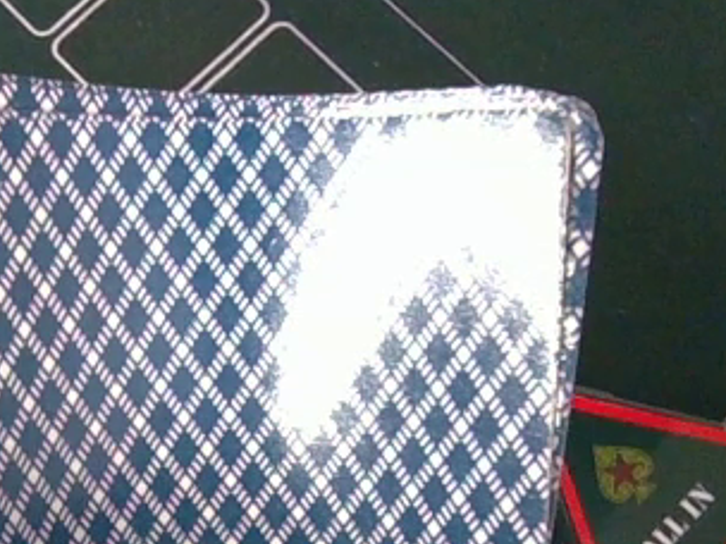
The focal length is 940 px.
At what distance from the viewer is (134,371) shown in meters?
0.069

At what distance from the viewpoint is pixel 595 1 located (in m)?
0.238

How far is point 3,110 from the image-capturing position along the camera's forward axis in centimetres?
6.8

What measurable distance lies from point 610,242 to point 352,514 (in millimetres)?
162

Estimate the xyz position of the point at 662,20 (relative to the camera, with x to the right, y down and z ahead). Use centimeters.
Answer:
(6.8, -5.8, 23.8)

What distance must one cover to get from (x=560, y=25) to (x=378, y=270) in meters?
0.179

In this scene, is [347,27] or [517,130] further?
[347,27]

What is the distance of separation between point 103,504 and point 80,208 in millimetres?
23

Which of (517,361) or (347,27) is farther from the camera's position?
(347,27)

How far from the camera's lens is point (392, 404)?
7.2cm

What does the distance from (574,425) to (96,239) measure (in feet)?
0.488

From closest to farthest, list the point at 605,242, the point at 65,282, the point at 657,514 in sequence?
the point at 65,282 < the point at 657,514 < the point at 605,242

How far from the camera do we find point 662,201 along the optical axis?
0.739 ft

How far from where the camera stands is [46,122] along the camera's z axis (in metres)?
0.069

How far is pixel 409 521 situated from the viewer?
7.3 centimetres

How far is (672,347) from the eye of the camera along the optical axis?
21.6cm

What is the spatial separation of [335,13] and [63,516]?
18.4 cm

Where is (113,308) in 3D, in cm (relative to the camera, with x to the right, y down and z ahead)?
(-1.9, 0.3, 6.9)

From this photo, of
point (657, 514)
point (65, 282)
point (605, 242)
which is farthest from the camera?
point (605, 242)

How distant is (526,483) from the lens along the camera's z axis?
7.5cm

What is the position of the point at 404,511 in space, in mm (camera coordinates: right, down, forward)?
(3, 19, 73)

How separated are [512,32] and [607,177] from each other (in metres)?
0.041
